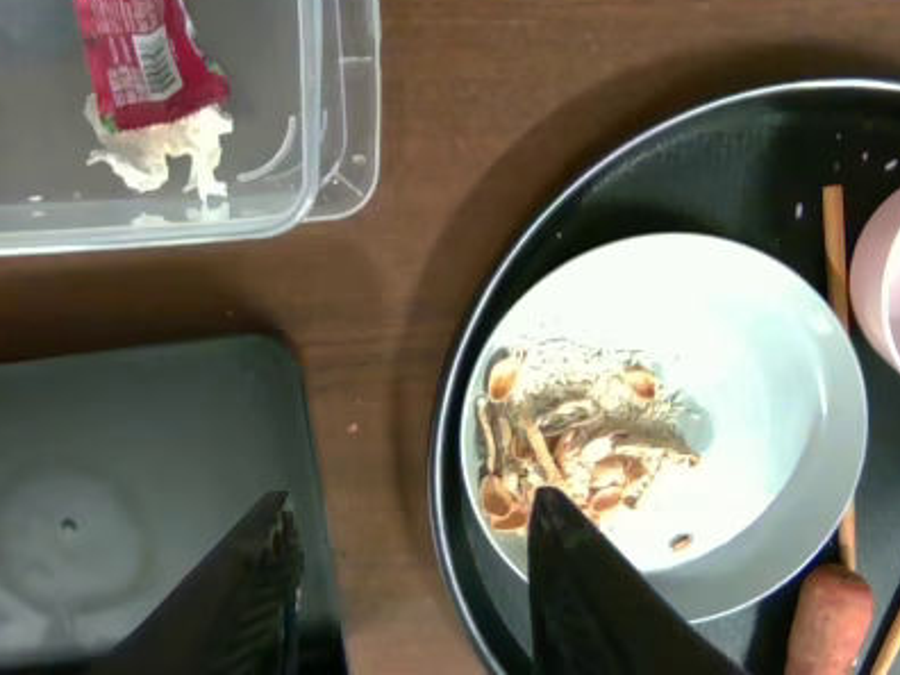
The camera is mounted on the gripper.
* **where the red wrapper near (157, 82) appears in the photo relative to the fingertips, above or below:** Above
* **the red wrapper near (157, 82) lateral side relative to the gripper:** Left
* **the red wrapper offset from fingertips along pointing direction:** 9.2 inches
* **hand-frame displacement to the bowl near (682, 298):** 4.8 inches right, 3.6 inches down and 9.1 inches forward
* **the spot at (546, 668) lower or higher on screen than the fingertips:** Lower
